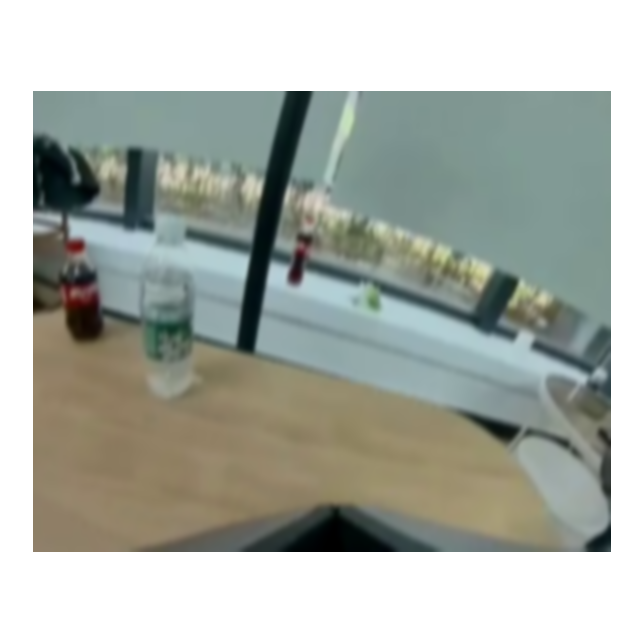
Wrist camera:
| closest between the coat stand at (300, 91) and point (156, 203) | the coat stand at (300, 91) |
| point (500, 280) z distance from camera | 112 centimeters |
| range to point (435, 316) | 116 centimeters |
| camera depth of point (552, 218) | 93 centimeters |
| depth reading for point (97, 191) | 82 centimeters |
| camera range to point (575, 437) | 55 centimeters |
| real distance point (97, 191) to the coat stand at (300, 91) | 79 centimeters |
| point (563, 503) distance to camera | 63 centimeters |
